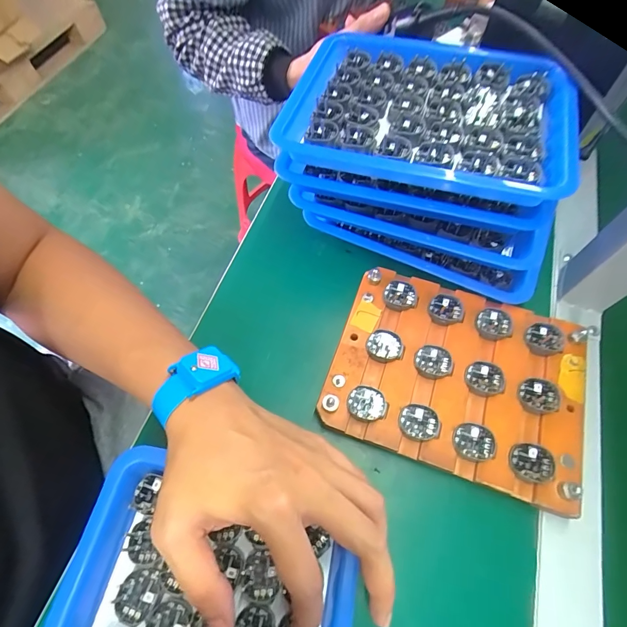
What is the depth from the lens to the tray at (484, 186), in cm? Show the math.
Edge pixels: (274, 120), (578, 153)
Actual span across the view ≈ 24.9 cm
Span in the image = √((578 - 274)² + (153 - 120)²) = 306 px
Focal length ≈ 370 px
Depth = focal length × actual span / span in the image = 370 × 24.9 / 306 = 30.1 cm
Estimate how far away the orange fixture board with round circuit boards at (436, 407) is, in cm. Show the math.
Edge pixels: (330, 361), (583, 454)
Actual span across the view ≈ 20.9 cm
Span in the image = √((583 - 330)² + (454 - 361)²) = 270 px
Depth = focal length × actual span / span in the image = 370 × 20.9 / 270 = 28.6 cm
